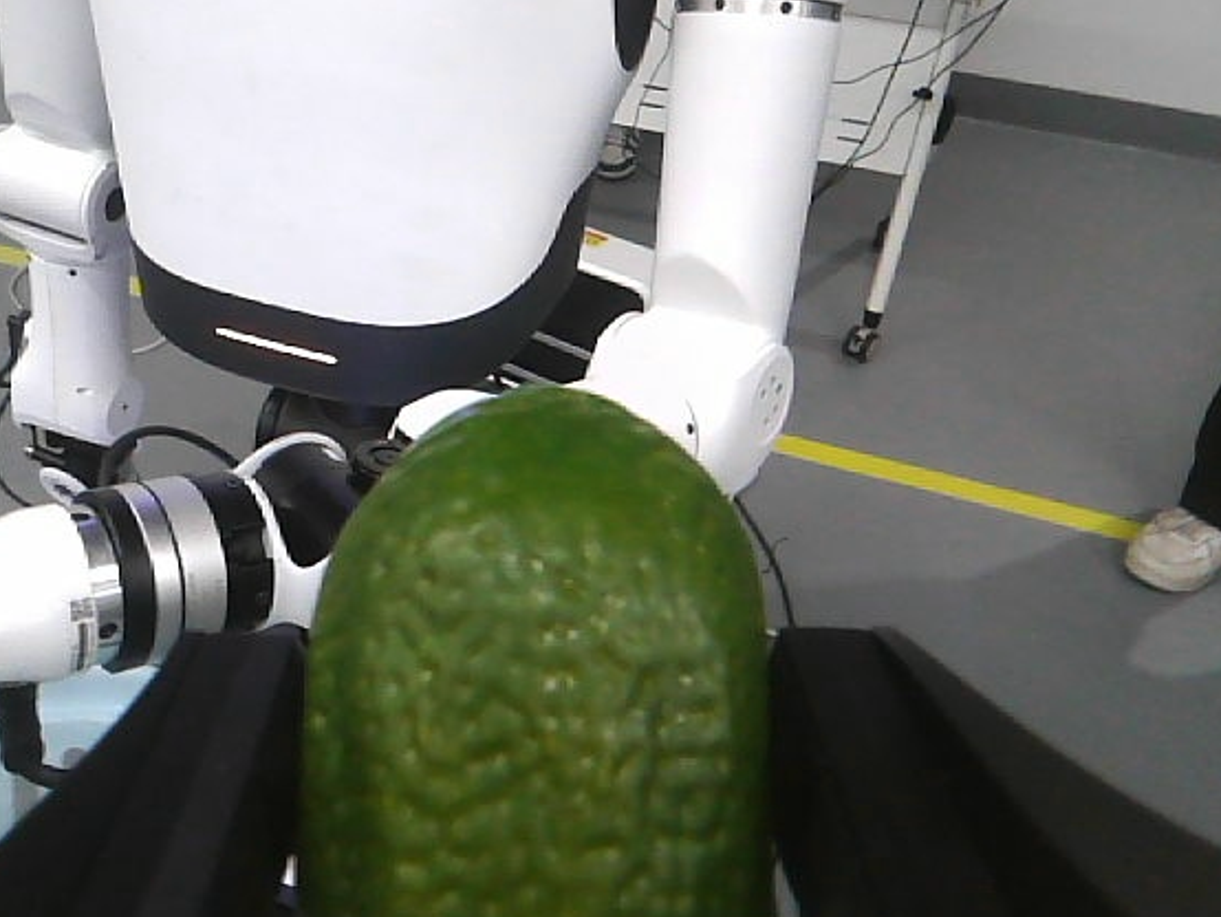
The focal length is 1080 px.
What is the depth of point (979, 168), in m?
3.002
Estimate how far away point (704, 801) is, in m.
0.098
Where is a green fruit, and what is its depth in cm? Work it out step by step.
Position in the image: (534, 726)
Opposite edges: (309, 684), (765, 684)
Size in pixels = 765 - 309 = 456 px
Physical size ≈ 4.4 cm
Depth = focal length · physical size / size in pixels = 1080 · 4.4 / 456 = 10.4 cm
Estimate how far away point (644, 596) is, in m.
0.101
